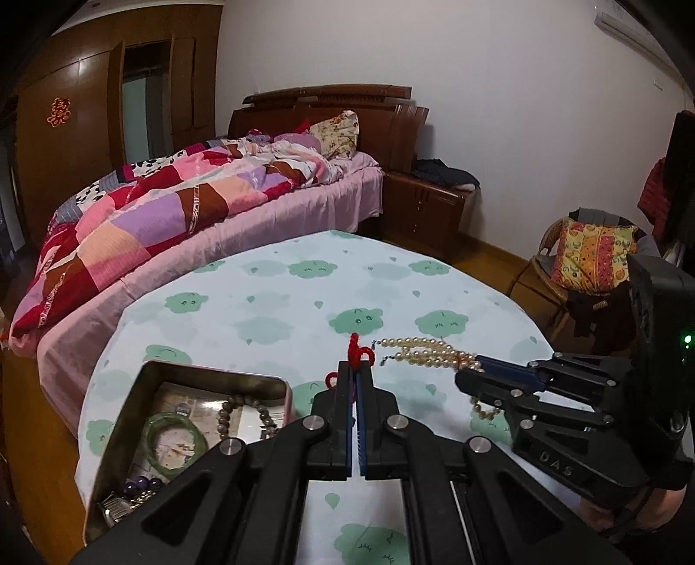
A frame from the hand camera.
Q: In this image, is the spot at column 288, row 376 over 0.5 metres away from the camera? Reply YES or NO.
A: NO
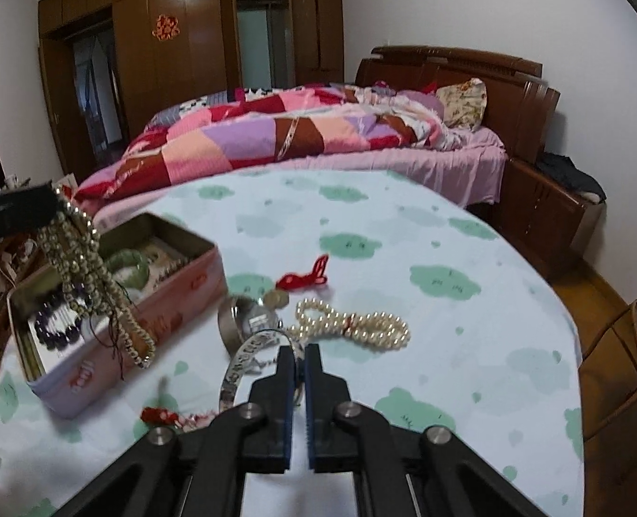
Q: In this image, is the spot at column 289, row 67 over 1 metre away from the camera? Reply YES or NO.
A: YES
